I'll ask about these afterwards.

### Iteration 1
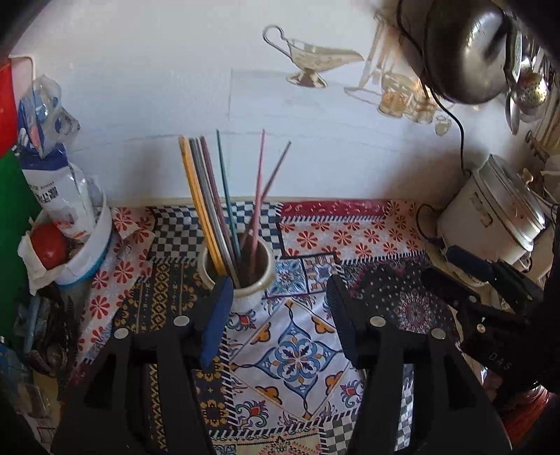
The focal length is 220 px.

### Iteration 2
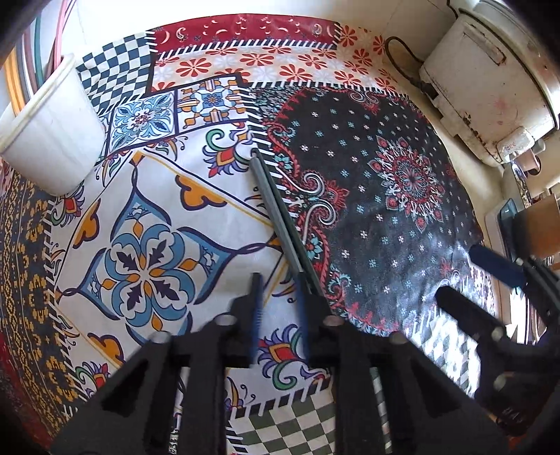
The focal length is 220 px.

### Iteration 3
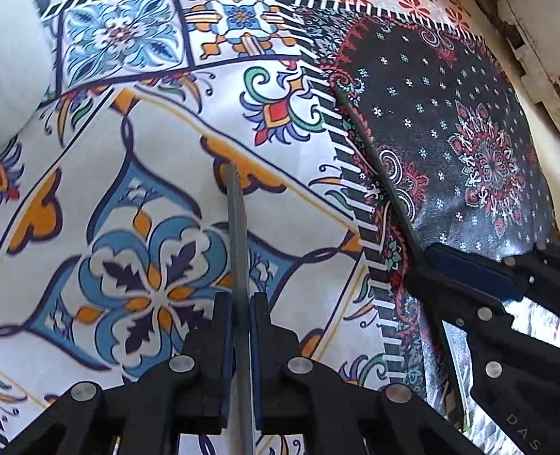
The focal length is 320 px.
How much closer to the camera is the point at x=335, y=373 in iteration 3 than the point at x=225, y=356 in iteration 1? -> 17.4 cm
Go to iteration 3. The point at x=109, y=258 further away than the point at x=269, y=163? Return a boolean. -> false
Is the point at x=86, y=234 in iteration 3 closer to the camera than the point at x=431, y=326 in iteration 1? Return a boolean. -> true
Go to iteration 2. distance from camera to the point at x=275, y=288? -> 12.9 cm
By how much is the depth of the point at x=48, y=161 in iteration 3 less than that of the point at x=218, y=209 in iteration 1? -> 14.1 cm
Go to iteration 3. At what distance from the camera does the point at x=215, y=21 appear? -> 14.6 cm
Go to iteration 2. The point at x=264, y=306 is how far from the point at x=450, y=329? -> 18.7 cm
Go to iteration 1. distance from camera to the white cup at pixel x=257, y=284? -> 23.4 cm
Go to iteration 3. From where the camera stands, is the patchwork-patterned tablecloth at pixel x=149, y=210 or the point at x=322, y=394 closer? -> the point at x=322, y=394
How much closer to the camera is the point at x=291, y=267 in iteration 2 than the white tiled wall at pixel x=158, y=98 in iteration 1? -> 8.1 cm
